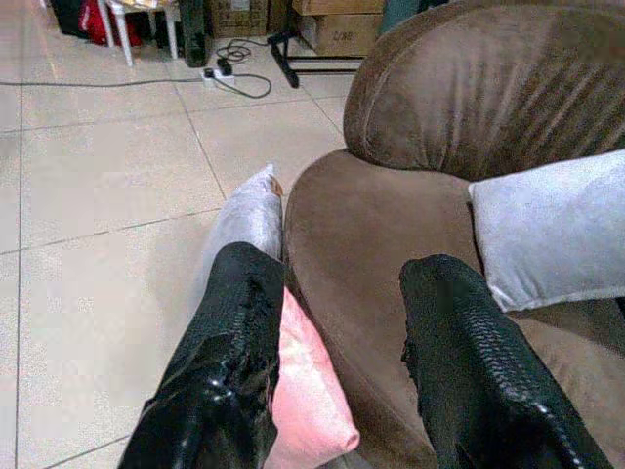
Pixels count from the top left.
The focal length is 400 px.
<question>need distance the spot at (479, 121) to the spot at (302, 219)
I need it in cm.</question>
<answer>41.4 cm</answer>
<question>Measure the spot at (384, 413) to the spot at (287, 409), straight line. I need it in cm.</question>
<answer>12.9 cm</answer>
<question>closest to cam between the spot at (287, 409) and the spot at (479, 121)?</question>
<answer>the spot at (287, 409)</answer>
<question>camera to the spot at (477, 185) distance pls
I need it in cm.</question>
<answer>73.3 cm</answer>
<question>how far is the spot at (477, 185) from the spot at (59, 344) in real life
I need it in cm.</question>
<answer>96.4 cm</answer>
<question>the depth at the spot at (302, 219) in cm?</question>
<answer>70.9 cm</answer>
